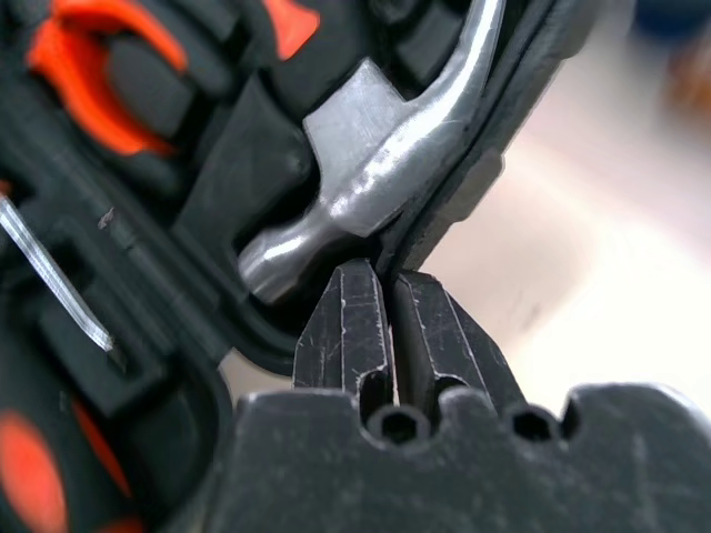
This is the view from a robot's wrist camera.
The distance separating the surface at (x=559, y=350) and the surface at (x=223, y=248) is roughly 13.8 cm.
The distance separating the surface at (x=380, y=28) and the surface at (x=19, y=132) is roughly 14.6 cm.
The distance separating the surface at (x=308, y=231) and the surface at (x=64, y=382) is roughly 8.3 cm.
